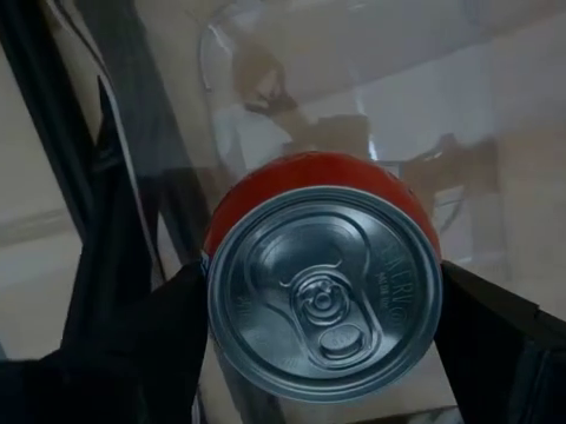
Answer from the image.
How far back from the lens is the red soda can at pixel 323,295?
9.2 cm
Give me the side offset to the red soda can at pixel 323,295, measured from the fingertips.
right 0.2 cm
